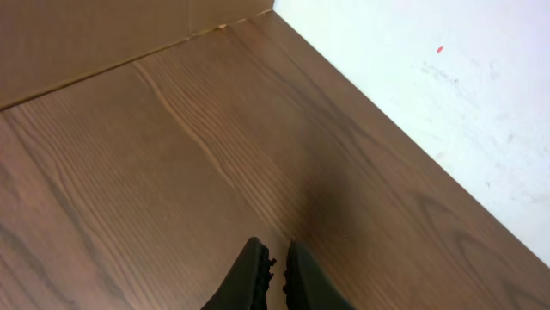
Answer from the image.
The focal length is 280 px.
The spot at (537, 110) is how far from the camera, in mm? Format: JSON
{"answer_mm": 398}

How far from the camera would you say the white wall at pixel (447, 95) is, in mm? Format: JSON
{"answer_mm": 474}

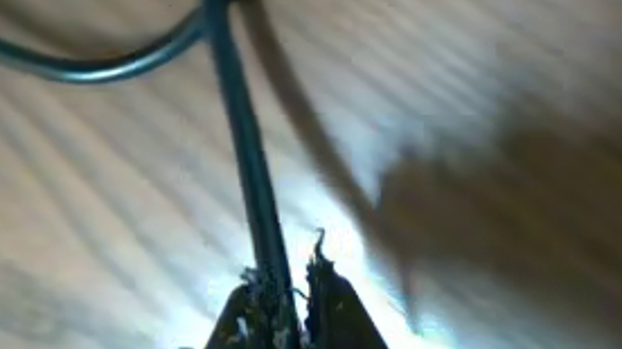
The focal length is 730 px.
The spot at (562, 57) is how far from the camera, in mm? Format: JSON
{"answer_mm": 105}

How far from the camera would you say the spot at (418, 233) is, in mm? Format: JSON
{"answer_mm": 117}

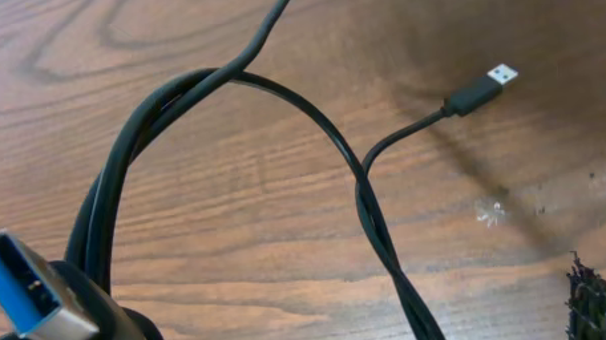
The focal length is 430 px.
The spot at (449, 71) is how far from the camera, in mm? Format: JSON
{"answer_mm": 242}

How far from the camera would you say the spot at (24, 67) is, in mm? Format: JSON
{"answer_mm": 405}

